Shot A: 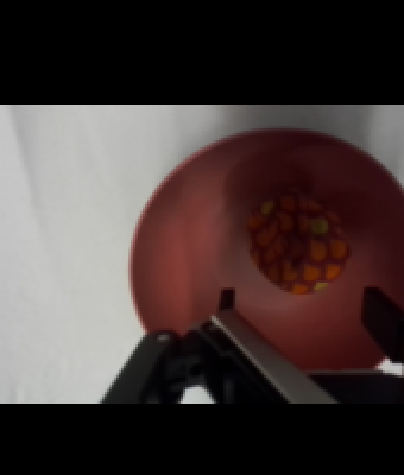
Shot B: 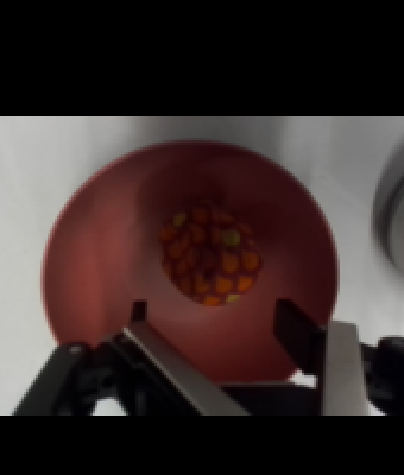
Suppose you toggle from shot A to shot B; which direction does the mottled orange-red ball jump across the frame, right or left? left
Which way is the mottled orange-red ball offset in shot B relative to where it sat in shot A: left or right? left
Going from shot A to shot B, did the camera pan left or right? right
